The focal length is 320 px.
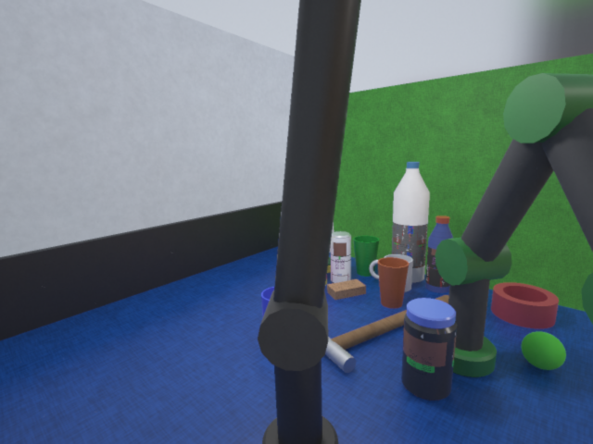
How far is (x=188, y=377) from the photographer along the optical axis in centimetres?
51.9

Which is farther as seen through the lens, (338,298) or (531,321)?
(338,298)

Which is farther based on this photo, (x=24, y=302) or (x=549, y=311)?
(x=24, y=302)

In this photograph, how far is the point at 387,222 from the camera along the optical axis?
1.299 meters

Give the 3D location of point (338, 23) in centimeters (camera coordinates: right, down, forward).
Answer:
(3.2, -15.2, 24.7)

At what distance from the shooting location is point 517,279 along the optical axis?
1.031 metres

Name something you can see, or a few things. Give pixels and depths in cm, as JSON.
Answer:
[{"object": "bottle", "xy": [411, 219], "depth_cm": 81.2}, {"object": "cup", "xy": [365, 253], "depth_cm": 87.6}, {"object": "ball", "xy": [543, 351], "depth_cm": 49.2}, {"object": "box", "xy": [346, 289], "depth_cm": 77.0}]

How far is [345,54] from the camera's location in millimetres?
256

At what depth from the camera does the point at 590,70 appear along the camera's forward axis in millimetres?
832

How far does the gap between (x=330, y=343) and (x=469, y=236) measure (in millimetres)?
283

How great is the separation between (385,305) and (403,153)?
68.4 cm

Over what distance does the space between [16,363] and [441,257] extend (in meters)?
0.752

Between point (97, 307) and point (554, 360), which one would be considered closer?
point (554, 360)

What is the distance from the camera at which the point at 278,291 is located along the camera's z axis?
0.310 metres

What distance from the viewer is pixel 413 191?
79.9 cm

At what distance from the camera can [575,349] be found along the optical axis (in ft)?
1.833

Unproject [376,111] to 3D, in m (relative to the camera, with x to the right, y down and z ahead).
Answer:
(0.309, -0.427, 1.242)

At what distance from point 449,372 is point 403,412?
0.084m
